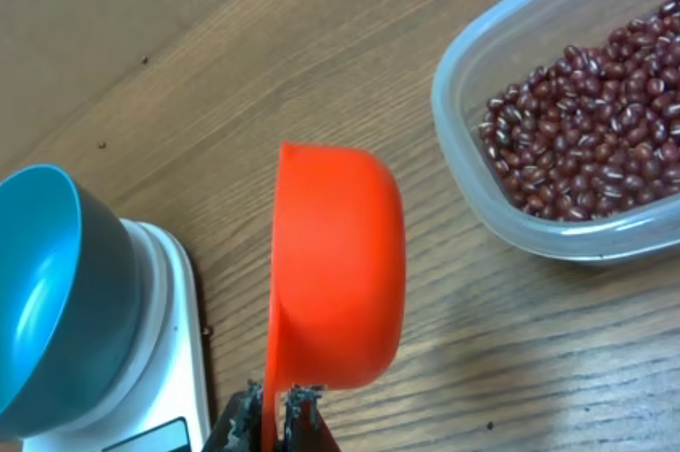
> How far are the fingers' ends from the blue bowl at pixel (21, 331), in inches? Digits only.
13.1
> Looking through the gripper camera, what's the vertical distance between the gripper's aim line and the orange scoop at pixel (338, 242), in inches?
1.2 up
> teleop check: sideways distance from claw to the orange scoop at pixel (338, 242), in inches?
0.4 to the right
> Along the approach axis only, how far from the fingertips to the orange scoop at pixel (338, 242), in inches? Digits only.
0.5
